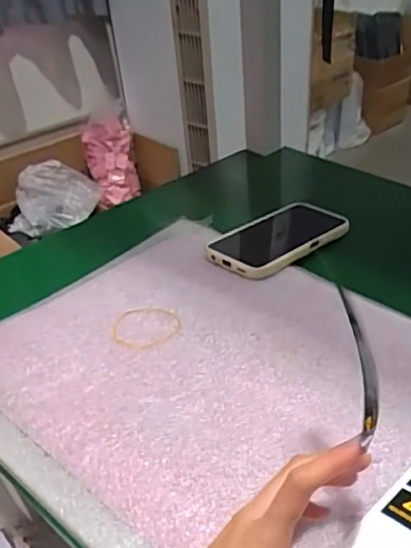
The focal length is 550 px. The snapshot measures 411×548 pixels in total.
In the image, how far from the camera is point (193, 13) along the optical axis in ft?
5.765

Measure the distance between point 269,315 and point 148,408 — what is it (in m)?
0.147

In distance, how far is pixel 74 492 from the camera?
1.210 ft

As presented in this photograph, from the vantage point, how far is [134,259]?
60.9 centimetres

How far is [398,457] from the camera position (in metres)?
0.366

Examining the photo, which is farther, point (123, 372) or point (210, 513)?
point (123, 372)

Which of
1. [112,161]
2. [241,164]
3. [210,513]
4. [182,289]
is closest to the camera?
[210,513]

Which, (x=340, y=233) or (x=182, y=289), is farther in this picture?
(x=340, y=233)

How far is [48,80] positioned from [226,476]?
182.0cm

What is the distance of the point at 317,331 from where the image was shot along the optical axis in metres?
0.474

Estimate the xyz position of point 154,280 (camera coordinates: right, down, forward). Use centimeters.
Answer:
(-4.9, 1.0, 56.6)

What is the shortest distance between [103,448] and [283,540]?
172mm

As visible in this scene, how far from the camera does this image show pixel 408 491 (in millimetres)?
318

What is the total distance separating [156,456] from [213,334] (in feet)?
0.475

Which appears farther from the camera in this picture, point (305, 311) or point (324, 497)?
point (305, 311)

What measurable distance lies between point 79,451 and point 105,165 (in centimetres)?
170.2

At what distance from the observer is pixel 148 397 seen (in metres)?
0.432

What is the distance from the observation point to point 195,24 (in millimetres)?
1781

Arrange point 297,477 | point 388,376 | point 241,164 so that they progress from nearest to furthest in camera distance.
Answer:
point 297,477, point 388,376, point 241,164

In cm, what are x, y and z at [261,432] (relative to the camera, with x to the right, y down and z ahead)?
(4.1, 11.7, 39.0)

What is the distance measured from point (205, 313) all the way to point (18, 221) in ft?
4.680

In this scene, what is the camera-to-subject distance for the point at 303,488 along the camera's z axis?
25.5 cm

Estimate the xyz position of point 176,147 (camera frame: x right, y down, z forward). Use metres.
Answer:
(-0.087, -0.404, 1.957)
